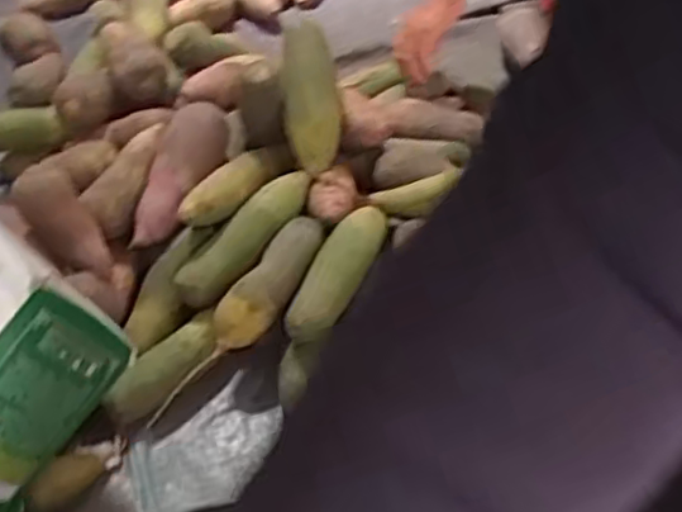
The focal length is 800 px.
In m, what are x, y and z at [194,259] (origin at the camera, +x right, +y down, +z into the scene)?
(-0.166, 0.004, 0.890)

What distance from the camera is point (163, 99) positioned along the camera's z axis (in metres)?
1.085

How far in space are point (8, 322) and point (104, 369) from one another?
0.381ft

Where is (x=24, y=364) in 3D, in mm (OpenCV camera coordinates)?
(-243, 83, 593)

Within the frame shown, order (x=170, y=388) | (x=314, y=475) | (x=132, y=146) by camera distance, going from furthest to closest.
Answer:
(x=132, y=146)
(x=170, y=388)
(x=314, y=475)

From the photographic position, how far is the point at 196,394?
84.8 centimetres

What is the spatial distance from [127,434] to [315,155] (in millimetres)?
388

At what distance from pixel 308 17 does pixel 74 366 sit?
1015 millimetres

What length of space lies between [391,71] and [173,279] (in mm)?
506

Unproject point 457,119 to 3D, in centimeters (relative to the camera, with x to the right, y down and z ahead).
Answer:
(14.6, -17.3, 105.5)

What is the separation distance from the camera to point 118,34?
108.2 cm

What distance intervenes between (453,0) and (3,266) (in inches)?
29.41

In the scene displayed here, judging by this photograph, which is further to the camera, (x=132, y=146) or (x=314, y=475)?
(x=132, y=146)

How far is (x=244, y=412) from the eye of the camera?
859 millimetres

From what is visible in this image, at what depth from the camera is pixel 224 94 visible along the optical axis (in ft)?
3.387

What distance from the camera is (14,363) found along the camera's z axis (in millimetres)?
585

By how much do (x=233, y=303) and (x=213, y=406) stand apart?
0.116 m

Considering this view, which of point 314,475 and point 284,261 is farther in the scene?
point 284,261

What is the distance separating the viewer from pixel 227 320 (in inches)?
33.15

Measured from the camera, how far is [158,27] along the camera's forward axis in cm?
130.1

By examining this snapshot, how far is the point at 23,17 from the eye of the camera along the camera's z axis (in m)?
1.360

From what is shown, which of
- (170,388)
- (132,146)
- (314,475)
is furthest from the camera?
(132,146)
